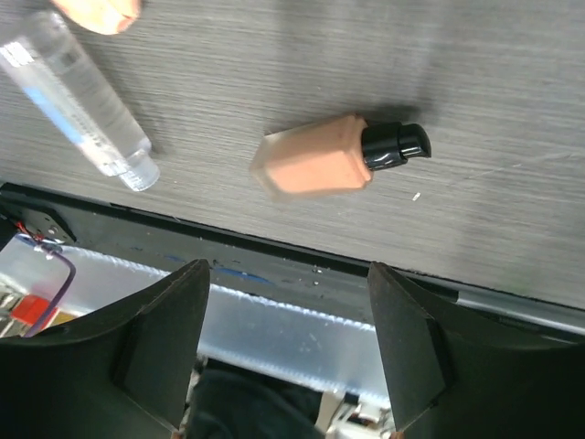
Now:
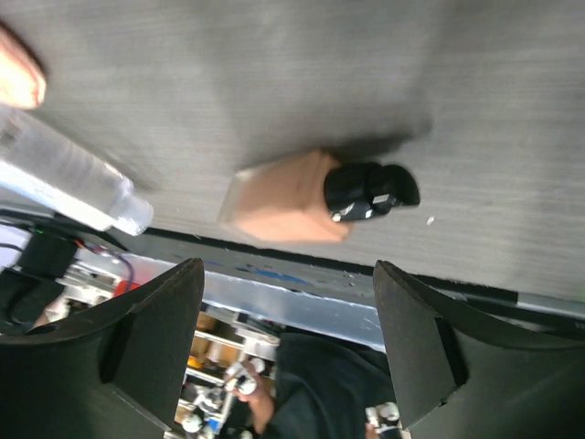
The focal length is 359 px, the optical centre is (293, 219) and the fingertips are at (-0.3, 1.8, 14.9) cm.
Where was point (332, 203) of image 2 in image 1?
[367, 152]
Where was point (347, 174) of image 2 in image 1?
[381, 127]
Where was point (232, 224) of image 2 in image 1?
[265, 172]
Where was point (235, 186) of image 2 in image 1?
[265, 145]
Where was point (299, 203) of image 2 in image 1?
[341, 146]
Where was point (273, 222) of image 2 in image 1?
[310, 166]
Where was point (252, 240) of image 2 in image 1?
[242, 220]
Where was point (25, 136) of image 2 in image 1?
[82, 63]
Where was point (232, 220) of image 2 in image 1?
[266, 168]
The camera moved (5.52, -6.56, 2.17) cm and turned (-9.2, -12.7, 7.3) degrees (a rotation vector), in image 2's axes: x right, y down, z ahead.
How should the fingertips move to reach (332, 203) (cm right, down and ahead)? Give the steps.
Same point in image 1: (367, 152)
Lens distortion: small
With the camera's turn undone = (367, 152) rotated by (9.2, 12.7, -7.3) degrees = (447, 67)
Disparity in y = 67 - 203 = -136 px
Pixels from centre = 67 - 219 = -152 px
Depth = (focal length * move down - pixels from centre * move ahead) / disparity = (359 * (-6.56) - (-152) * 2.17) / (-136) = (-2355.04 - (-329.84)) / (-136) = -2025.2 / (-136) = 14.9 cm
Right of the camera = (x - centre x) * depth / focal length = (332 - 293) * 14.9 / 359 = 1.6 cm
Down from the camera = (y - centre y) * depth / focal length = (203 - 219) * 14.9 / 359 = -0.7 cm
From the fingertips = (right, down, depth) - fingertips = (1.6, -0.7, 14.9) - (-0.3, 1.8, 14.9) = (1.9, -2.5, 0.0) cm
Would closing now pinch that exact spot? no
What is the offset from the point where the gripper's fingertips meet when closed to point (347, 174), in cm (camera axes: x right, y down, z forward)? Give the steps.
Same point in image 1: (381, 127)
Lens distortion: small
With the camera's turn undone = (381, 127) rotated by (9.2, 12.7, -7.3) degrees = (462, 33)
Disparity in y = 33 - 174 = -141 px
Pixels from centre = 33 - 219 = -186 px
Depth = (focal length * move down - pixels from centre * move ahead) / disparity = (359 * (-6.56) - (-186) * 2.17) / (-141) = (-2355.04 - (-403.62)) / (-141) = -1951.42 / (-141) = 13.8 cm
Right of the camera = (x - centre x) * depth / focal length = (347 - 293) * 13.8 / 359 = 2.1 cm
Down from the camera = (y - centre y) * depth / focal length = (174 - 219) * 13.8 / 359 = -1.7 cm
From the fingertips = (right, down, depth) - fingertips = (2.1, -1.7, 13.8) - (-0.3, 1.8, 14.9) = (2.4, -3.5, -1.1) cm
Would closing now pinch that exact spot? no
